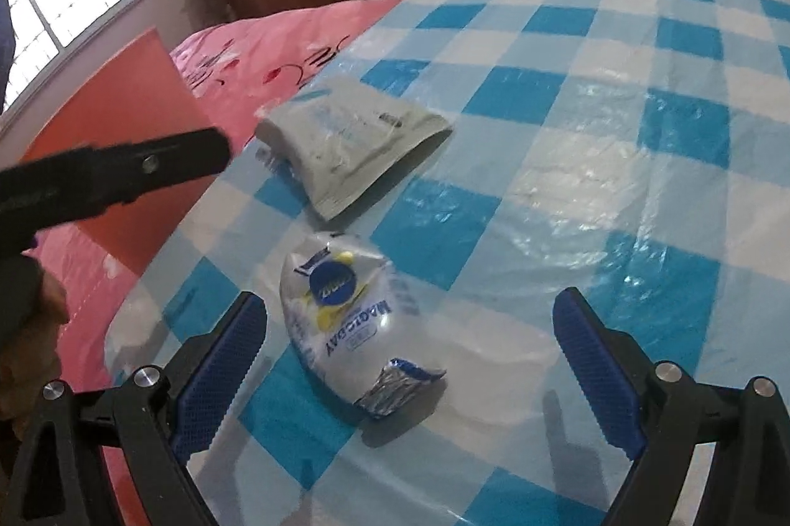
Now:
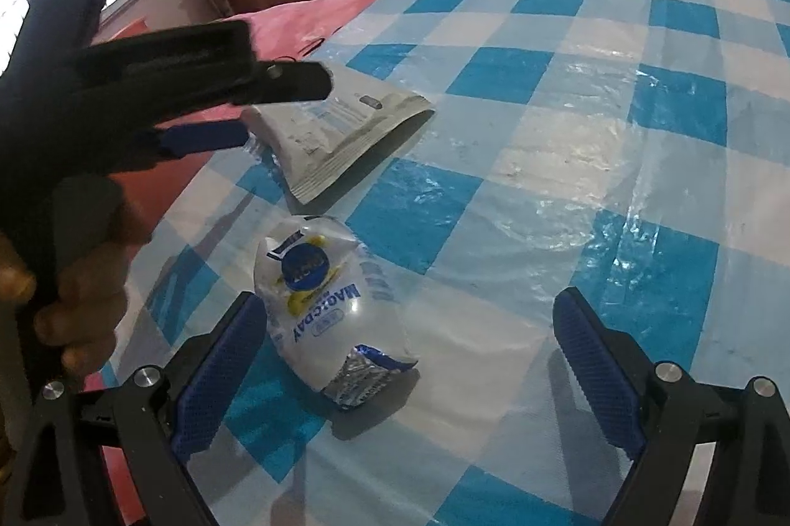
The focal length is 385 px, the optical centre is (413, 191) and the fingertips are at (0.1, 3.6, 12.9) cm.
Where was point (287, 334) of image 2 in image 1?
[318, 347]
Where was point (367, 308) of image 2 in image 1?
[398, 323]
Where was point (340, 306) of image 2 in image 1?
[372, 322]
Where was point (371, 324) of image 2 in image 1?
[402, 338]
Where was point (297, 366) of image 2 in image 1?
[329, 378]
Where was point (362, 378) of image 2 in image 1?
[395, 389]
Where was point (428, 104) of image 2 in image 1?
[446, 123]
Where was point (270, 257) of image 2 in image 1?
[298, 272]
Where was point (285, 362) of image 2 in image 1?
[315, 374]
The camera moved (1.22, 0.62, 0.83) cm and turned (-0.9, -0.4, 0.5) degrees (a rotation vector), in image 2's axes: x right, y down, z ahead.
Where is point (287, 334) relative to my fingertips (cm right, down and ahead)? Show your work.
Match in image 1: (318, 347)
Lens distortion: too large to triangulate
Estimated depth ≈ 14.3 cm
Right of the camera ≈ -5.2 cm
Down from the camera ≈ 5.8 cm
From the fingertips = (right, down, depth) − fingertips = (-5.2, 5.8, 14.3) − (0.1, 3.6, 12.9) = (-5.3, 2.2, 1.4) cm
Would the fingertips close on that exact spot? no
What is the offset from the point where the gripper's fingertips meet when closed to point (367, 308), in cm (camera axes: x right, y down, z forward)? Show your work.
Match in image 1: (398, 323)
Lens distortion: small
Corrected for the turn = (398, 323) rotated by (0.9, 0.4, -0.5) degrees = (402, 316)
Shift in x = 402 − 367 = 35 px
Pixels from centre = 402 − 413 = -11 px
Depth = (focal length × move right − pixels from centre × move ahead) ÷ shift = (385 × 1.22 − (-11) × 0.83) ÷ 35 = (469.7 − (-9.13)) ÷ 35 = 478.83 ÷ 35 = 13.7 cm
Right of the camera ≈ -1.7 cm
Down from the camera ≈ 4.4 cm
From the fingertips = (right, down, depth) − fingertips = (-1.7, 4.4, 13.7) − (0.1, 3.6, 12.9) = (-1.8, 0.8, 0.8) cm
Would the fingertips close on that exact spot? maybe
